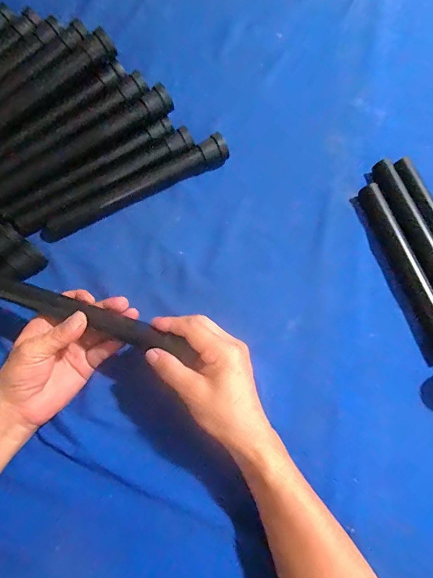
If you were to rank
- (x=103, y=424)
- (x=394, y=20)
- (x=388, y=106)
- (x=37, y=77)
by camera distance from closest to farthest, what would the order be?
(x=103, y=424) < (x=37, y=77) < (x=388, y=106) < (x=394, y=20)

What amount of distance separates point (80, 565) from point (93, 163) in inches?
17.76

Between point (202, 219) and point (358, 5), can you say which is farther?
point (358, 5)

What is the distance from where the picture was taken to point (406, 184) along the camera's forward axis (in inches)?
17.98

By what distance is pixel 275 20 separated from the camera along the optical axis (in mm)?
573

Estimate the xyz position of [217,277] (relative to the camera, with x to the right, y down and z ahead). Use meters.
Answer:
(0.001, -0.014, 0.430)

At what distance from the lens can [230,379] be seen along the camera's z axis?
31.5 centimetres

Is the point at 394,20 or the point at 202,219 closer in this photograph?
the point at 202,219

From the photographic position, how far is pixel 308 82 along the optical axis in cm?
53.7

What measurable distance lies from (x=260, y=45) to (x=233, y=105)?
12.3 centimetres

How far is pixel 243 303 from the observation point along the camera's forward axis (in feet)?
1.389

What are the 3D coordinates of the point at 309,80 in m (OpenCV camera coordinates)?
(0.137, -0.307, 0.538)

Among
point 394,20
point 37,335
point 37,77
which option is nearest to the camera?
point 37,335

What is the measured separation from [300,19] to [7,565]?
2.631ft

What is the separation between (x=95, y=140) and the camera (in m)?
0.464

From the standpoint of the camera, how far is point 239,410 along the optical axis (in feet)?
1.034

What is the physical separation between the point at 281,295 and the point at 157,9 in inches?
19.84

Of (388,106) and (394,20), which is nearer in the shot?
(388,106)

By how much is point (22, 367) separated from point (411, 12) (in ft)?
2.402

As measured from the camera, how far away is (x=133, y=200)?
46.8 centimetres

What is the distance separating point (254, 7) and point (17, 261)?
0.532 meters

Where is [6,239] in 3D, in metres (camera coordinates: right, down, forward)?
(-0.255, -0.060, 0.440)

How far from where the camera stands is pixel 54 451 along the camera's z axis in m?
0.384
